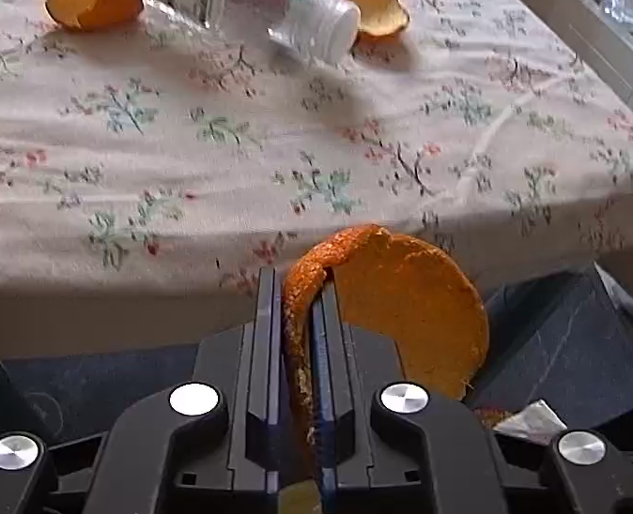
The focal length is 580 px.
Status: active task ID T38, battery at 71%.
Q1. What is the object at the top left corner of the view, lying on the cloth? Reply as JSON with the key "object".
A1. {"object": "piece of orange peel"}

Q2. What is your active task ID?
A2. My active task ID is T38.

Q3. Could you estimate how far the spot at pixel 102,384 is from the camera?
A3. 60.9 cm.

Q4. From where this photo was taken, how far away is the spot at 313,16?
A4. 29.3 cm.

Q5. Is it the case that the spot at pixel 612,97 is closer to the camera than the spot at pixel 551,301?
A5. Yep.

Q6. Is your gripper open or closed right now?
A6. Closed on an orange peel

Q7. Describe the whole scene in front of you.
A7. My gripper is holding a curved piece of orange peel in front of a surface covered with a pale floral cloth. At the far side of the cloth there are more pieces of peel and some clear plastic items lying down. Below the cloth's edge is a dark area, with a bit of whitish, wrapper-like litter at the right.

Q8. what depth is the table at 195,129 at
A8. 27.4 cm.

